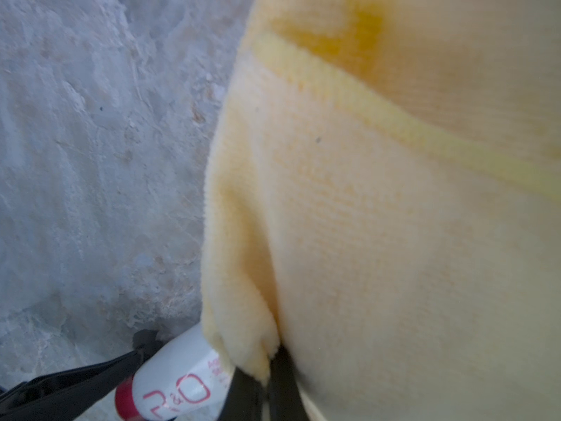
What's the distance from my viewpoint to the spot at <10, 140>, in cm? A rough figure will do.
13 cm
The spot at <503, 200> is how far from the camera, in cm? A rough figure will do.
7 cm
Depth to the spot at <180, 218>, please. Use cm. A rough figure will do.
11 cm
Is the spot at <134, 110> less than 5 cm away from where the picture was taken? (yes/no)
no
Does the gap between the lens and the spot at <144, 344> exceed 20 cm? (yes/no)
no
